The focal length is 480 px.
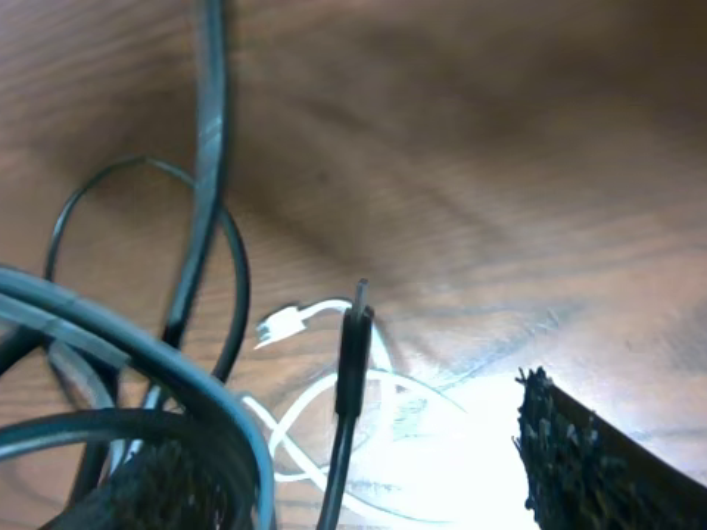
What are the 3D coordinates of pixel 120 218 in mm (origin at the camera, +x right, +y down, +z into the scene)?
(-151, -30, 311)

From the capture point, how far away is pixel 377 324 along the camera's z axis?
25.3cm

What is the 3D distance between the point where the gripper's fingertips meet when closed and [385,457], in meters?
0.173

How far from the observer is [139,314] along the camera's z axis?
1.009 ft

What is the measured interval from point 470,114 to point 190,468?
209 millimetres

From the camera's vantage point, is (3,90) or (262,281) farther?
(3,90)

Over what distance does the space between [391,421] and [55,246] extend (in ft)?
0.842

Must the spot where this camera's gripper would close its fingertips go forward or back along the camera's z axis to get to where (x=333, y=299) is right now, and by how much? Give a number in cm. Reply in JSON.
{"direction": "forward", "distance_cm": 16.7}

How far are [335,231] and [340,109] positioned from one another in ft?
0.217

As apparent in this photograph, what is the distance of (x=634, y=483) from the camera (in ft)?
0.207

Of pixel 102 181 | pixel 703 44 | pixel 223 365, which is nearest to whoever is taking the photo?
pixel 703 44

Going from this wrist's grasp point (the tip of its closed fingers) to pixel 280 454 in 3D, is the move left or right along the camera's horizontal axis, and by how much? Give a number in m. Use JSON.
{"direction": "left", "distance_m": 0.044}

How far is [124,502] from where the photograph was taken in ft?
0.203

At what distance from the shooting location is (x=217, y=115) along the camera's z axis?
0.284 meters

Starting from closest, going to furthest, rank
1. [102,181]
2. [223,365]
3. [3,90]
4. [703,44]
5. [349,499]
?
[703,44] → [349,499] → [223,365] → [102,181] → [3,90]

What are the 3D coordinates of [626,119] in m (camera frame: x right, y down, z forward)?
(0.123, -0.066, 0.211)

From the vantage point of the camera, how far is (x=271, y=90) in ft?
0.891

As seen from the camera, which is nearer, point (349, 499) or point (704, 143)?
point (704, 143)

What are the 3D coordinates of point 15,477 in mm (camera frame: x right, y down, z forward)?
(-244, 154, 349)

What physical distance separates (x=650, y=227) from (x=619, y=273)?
2.4cm

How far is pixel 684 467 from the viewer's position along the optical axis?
0.676 feet

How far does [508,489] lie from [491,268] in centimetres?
10.8

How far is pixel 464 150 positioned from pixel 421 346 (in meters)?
0.101

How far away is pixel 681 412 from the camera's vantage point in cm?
20.6

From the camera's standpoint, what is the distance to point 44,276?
1.100 feet

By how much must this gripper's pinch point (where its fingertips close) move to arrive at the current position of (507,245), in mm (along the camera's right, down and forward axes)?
(72, -44, 135)

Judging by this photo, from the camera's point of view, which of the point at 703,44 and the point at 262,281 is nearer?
the point at 703,44
